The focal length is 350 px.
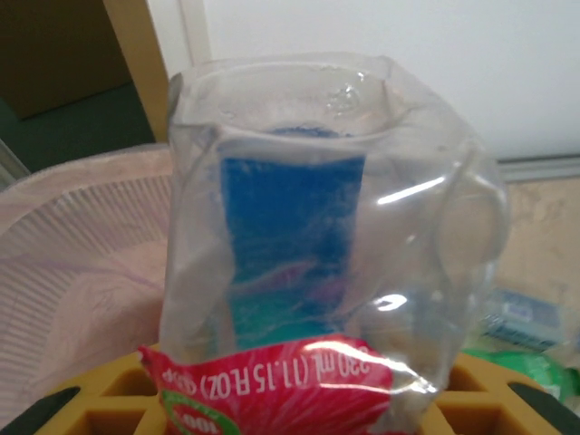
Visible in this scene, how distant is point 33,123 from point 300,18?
176.5 cm

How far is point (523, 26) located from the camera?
19.00 inches

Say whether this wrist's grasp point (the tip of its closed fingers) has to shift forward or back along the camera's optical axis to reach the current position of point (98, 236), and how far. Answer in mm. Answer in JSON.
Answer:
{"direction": "forward", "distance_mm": 158}

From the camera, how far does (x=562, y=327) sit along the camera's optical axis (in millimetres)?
435

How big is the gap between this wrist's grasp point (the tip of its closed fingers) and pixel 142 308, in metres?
0.282

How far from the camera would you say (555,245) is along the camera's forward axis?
561mm

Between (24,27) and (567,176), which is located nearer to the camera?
(567,176)

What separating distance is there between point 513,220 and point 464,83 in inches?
9.44

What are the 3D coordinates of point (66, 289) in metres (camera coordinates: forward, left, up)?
(0.255, 0.160, -0.054)

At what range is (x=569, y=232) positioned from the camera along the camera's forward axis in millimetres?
575

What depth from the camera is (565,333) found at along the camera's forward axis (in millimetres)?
433

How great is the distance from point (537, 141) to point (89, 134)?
174.1 centimetres

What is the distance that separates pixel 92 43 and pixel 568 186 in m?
1.789

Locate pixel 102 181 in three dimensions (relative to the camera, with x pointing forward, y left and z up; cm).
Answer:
(23.2, 12.1, 2.2)

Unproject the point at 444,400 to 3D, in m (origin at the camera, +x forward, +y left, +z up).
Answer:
(0.058, -0.026, -0.031)

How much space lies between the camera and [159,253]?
295mm

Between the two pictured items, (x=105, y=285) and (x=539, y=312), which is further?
(x=539, y=312)

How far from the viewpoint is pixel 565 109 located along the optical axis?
62.1cm

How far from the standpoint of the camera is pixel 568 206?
23.80 inches

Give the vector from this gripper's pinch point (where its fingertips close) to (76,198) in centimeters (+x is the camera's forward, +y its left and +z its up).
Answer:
(13.6, 13.8, 4.5)

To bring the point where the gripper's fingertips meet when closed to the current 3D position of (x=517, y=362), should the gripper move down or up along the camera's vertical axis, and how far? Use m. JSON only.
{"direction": "down", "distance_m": 0.137}

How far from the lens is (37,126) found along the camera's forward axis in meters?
1.677

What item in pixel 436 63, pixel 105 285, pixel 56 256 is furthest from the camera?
pixel 436 63

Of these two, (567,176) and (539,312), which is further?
(567,176)

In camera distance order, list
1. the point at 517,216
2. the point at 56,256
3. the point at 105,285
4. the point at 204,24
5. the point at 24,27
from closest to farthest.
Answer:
the point at 56,256, the point at 105,285, the point at 204,24, the point at 517,216, the point at 24,27

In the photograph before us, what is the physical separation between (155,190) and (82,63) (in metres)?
1.735

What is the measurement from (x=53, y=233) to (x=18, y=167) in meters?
0.360
